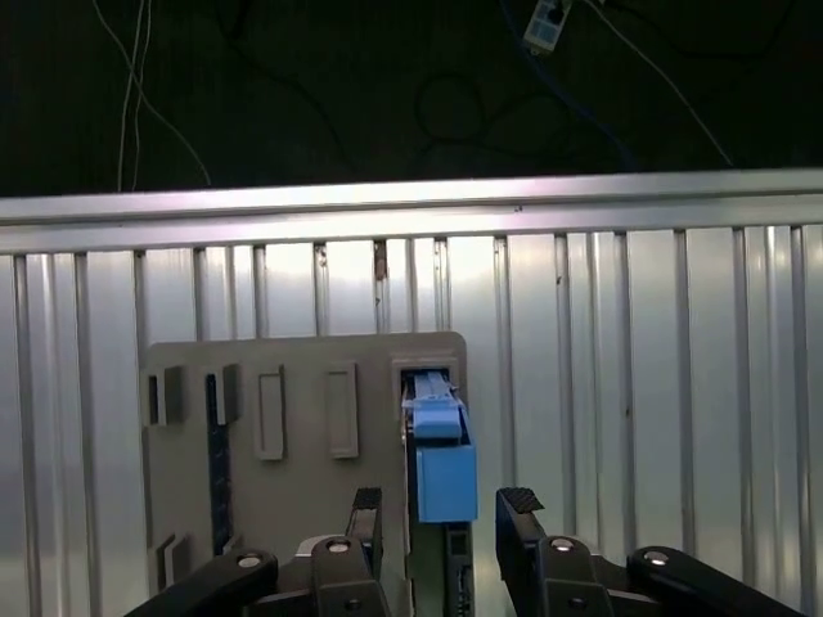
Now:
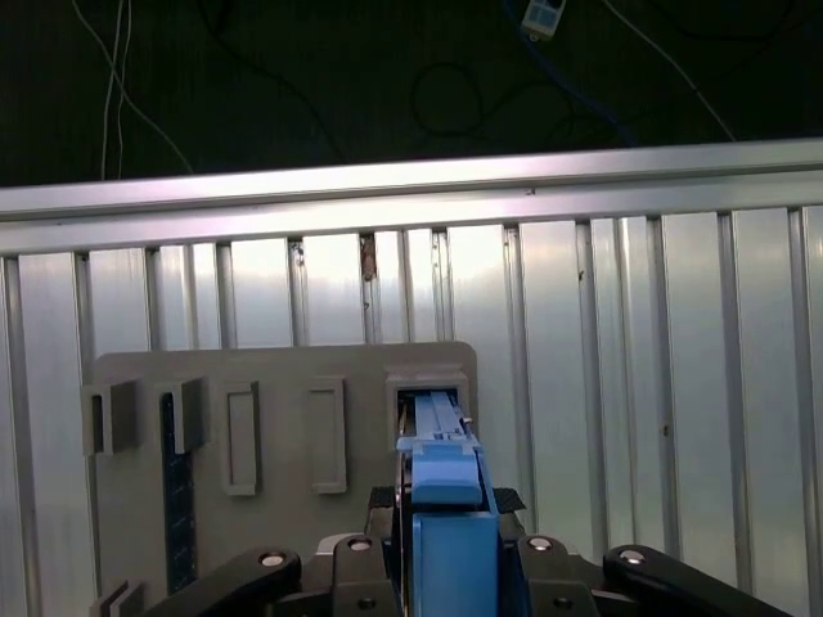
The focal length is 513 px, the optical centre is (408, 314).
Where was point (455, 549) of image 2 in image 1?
[447, 469]
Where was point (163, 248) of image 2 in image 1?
[208, 249]
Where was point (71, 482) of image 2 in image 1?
[126, 444]
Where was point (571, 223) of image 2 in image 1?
[551, 236]
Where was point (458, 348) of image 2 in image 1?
[451, 337]
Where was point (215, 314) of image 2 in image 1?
[251, 306]
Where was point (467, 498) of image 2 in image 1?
[452, 433]
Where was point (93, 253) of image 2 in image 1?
[149, 252]
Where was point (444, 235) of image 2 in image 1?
[444, 243]
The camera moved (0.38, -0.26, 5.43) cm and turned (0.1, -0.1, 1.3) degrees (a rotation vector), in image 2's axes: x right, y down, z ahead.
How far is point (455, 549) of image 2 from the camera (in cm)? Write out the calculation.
Match in image 1: (447, 469)
Lens distortion: small
Without the rotation = (447, 469) rotated by (-0.1, 0.1, -1.3) degrees = (451, 469)
Disparity in y = 469 − 549 = -80 px
Pixels from centre = 469 − 314 = 155 px
Depth = (focal length × move down − pixels from centre × move ahead) ÷ disparity = (513 × (-0.26) − 155 × 5.43) ÷ (-80) = (-133.38 − 841.65) ÷ (-80) = -975.03 ÷ (-80) = 12.2 cm
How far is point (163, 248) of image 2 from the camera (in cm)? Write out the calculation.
Match in image 1: (208, 249)
Lens distortion: small
Without the rotation = (208, 249) rotated by (-0.1, 0.1, -1.3) degrees = (208, 254)
Disparity in x = 208 − 163 = 45 px
Pixels from centre = 208 − 408 = -200 px
Depth = (focal length × move right − pixels from centre × move ahead) ÷ disparity = (513 × 0.38 − (-200) × 5.43) ÷ 45 = (194.94 − (-1086)) ÷ 45 = 1280.94 ÷ 45 = 28.5 cm
